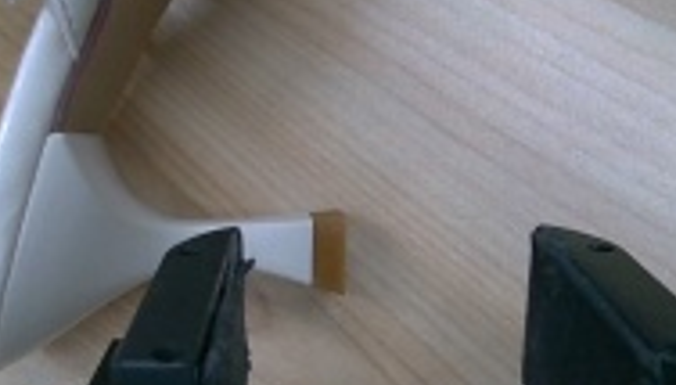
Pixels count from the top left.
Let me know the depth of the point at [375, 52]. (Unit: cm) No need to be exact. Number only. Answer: 18
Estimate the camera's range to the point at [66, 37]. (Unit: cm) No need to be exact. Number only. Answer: 12
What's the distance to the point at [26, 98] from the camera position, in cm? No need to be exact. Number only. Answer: 12
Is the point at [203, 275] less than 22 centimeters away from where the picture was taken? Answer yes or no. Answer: Yes
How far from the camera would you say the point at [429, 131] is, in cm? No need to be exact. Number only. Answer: 17
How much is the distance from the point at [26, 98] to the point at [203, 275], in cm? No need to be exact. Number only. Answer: 5
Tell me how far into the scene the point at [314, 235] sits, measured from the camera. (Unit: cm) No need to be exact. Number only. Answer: 15
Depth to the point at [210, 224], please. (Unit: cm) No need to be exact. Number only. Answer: 15
